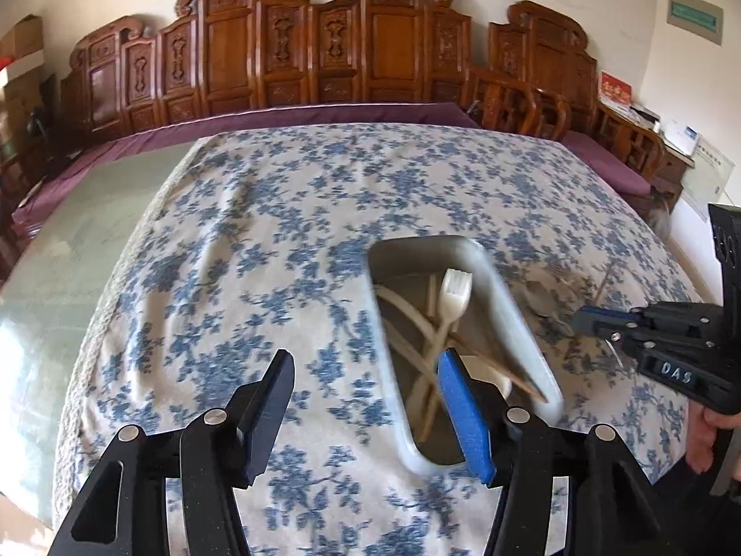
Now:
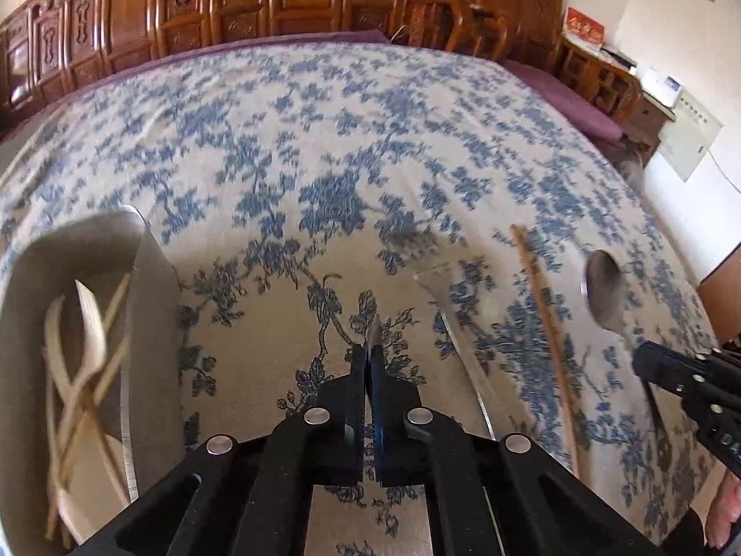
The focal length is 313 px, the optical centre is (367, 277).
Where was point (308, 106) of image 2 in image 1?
[475, 185]
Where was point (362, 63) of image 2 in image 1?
[484, 149]
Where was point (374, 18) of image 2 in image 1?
[449, 91]
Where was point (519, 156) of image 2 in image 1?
[593, 222]
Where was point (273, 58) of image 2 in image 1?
[419, 136]
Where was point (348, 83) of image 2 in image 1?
[487, 167]
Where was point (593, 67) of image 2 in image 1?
[625, 130]
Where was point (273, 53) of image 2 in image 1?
[414, 131]
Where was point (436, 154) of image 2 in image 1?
[555, 222]
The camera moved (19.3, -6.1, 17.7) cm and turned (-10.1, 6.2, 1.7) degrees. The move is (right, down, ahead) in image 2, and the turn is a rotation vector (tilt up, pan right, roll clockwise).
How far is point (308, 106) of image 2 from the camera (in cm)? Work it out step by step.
In image 1: (475, 185)
Lens distortion: too large to triangulate
Depth ≈ 30.5 cm
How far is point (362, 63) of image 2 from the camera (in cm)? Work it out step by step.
In image 1: (484, 149)
Lens distortion: too large to triangulate
Depth ≈ 40.7 cm
